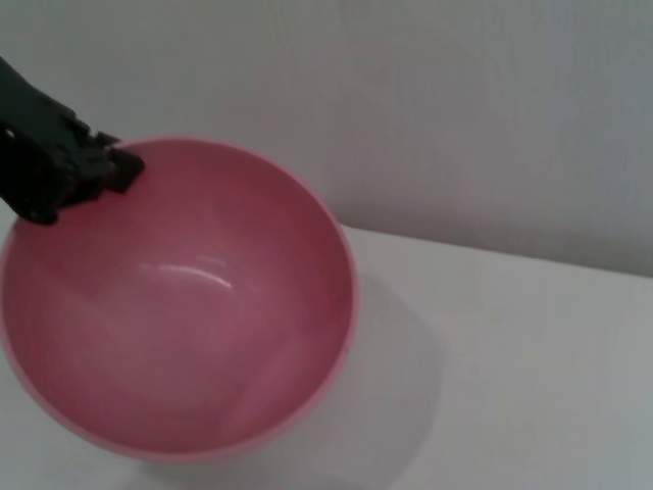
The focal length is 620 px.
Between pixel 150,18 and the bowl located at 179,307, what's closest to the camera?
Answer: bowl located at 179,307
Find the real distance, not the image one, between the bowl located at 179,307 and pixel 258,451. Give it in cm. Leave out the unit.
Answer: 9.7
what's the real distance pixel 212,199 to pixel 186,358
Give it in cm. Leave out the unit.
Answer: 9.0
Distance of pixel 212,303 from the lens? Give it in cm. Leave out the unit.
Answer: 35.9
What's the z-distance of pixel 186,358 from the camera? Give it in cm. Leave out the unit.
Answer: 34.1
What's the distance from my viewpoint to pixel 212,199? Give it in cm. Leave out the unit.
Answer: 35.0
